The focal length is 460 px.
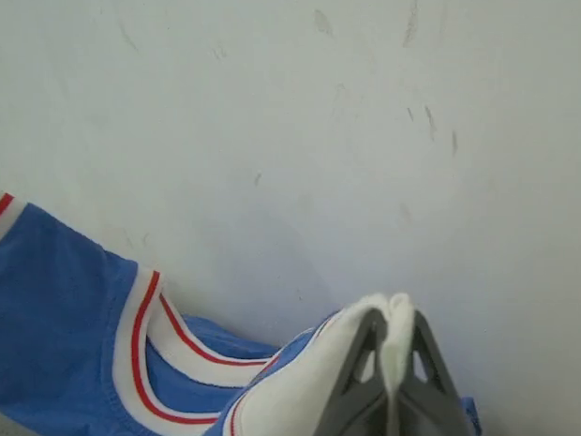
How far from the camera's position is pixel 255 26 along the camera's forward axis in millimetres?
353

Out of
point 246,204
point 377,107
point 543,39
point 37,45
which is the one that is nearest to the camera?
point 543,39

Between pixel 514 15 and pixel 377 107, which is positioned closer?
pixel 514 15

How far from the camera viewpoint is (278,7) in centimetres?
33.3

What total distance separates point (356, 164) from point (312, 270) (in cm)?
12.7

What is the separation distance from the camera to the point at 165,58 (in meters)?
0.43

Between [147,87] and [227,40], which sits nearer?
[227,40]

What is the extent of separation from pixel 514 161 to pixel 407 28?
100 millimetres

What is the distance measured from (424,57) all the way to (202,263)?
0.35 meters

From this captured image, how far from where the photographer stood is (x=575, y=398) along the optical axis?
30.1 cm

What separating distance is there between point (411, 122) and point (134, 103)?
286 millimetres

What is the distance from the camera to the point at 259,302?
0.51 meters

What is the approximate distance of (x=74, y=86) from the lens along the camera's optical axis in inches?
21.24

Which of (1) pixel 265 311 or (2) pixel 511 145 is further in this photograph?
(1) pixel 265 311

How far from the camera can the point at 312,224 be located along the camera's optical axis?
40.7 centimetres

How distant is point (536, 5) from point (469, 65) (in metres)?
0.05

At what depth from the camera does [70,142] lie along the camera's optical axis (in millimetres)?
599

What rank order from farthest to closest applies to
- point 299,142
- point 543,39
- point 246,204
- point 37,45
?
point 37,45, point 246,204, point 299,142, point 543,39

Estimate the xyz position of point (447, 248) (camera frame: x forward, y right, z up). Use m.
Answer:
(0.324, 0.113, -0.020)

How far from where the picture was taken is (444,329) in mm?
359

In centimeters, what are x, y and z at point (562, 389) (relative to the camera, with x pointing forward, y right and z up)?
(30.6, 20.8, -13.0)

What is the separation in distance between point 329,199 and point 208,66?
0.14m

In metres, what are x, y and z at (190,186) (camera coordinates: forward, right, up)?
(0.492, -0.094, 0.029)
